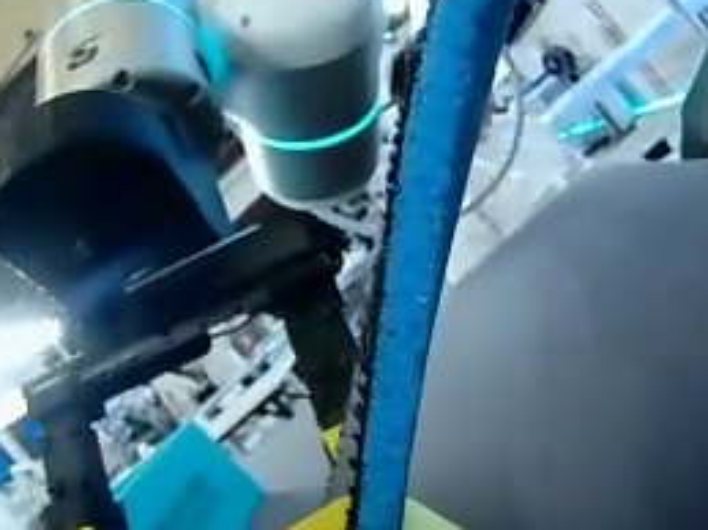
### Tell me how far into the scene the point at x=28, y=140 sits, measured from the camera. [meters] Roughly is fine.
0.15 m

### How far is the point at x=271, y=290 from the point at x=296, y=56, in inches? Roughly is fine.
7 in

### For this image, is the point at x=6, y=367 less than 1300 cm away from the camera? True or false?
true

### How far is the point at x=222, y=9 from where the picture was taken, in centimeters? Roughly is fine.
30 cm

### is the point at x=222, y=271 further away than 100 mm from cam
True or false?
true

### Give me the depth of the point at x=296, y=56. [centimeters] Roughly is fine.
31 cm

